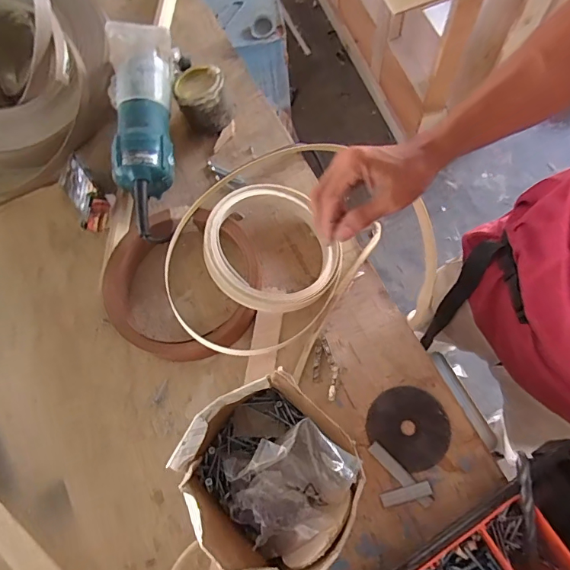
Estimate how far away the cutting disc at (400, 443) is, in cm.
49.0
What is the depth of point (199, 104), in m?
0.59
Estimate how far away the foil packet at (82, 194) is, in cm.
59.2
